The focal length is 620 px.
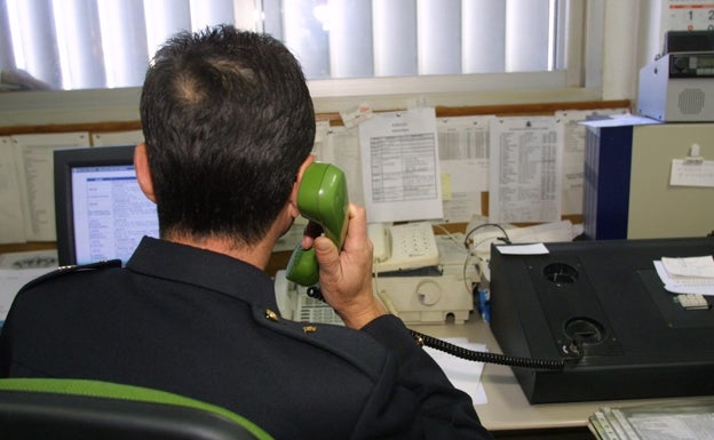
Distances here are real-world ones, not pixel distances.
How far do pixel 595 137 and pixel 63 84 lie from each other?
1.47 metres

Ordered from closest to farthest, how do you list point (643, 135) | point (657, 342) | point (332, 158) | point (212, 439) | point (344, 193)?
1. point (212, 439)
2. point (344, 193)
3. point (657, 342)
4. point (643, 135)
5. point (332, 158)

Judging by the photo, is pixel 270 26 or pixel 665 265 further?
pixel 270 26

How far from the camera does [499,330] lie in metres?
1.31

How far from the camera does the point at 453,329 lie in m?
1.43

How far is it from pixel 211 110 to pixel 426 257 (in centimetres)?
87

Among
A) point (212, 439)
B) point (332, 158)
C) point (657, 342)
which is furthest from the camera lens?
point (332, 158)

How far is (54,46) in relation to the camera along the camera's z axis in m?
1.76

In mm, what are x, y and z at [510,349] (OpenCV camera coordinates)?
(302, 254, 1209)

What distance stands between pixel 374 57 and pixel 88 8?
0.82 m

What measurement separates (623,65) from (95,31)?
1.49m

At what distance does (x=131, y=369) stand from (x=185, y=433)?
0.19 metres

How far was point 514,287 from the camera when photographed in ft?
4.02

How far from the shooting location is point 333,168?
0.84 m

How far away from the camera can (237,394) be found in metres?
0.58

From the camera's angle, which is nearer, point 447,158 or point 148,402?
point 148,402

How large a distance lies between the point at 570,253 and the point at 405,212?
20.9 inches

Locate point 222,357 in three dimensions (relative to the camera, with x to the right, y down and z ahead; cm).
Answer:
(-13, 13, 60)

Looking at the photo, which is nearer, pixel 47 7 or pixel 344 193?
pixel 344 193

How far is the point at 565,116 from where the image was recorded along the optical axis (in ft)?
5.57

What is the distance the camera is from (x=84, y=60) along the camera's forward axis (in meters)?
1.77

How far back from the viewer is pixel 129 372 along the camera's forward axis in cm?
60

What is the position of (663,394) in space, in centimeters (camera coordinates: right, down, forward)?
(55, 31, 110)
